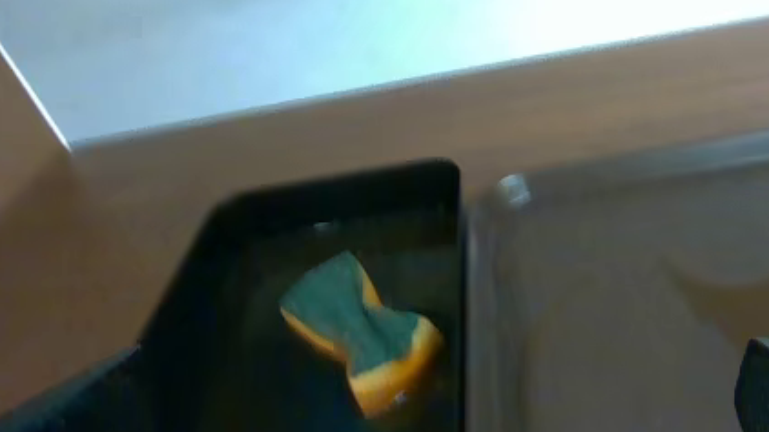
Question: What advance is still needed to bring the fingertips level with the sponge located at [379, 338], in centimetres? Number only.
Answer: 17.4

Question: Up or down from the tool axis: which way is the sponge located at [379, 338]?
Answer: down

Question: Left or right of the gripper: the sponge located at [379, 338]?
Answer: left

